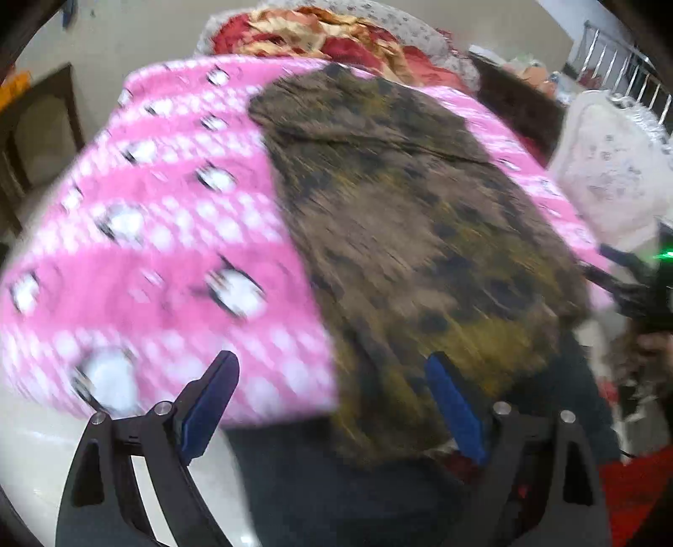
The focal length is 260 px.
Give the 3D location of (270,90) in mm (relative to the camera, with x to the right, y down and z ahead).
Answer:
(-99, -306, 322)

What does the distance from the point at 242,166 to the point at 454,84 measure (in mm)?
1118

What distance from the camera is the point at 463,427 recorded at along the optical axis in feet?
0.219

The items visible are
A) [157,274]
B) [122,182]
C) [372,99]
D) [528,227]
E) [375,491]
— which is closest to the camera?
[375,491]

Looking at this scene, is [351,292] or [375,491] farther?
[351,292]

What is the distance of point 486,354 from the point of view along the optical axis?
0.158 meters

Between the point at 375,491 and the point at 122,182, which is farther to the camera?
the point at 122,182

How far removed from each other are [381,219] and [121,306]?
0.228m

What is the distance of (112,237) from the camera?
0.156 meters

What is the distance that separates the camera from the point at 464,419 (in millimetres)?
67

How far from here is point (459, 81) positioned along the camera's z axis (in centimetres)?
80.3

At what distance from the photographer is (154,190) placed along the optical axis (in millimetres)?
202

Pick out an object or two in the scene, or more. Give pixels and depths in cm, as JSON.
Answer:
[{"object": "garment", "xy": [404, 236], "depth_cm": 22.6}]

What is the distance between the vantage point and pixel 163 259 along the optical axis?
0.166 meters

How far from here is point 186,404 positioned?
6.8cm

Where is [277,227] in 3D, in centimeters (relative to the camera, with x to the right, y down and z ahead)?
(-4.6, -4.6, 21.0)

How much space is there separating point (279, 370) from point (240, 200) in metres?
0.157

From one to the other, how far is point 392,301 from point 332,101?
1.161ft
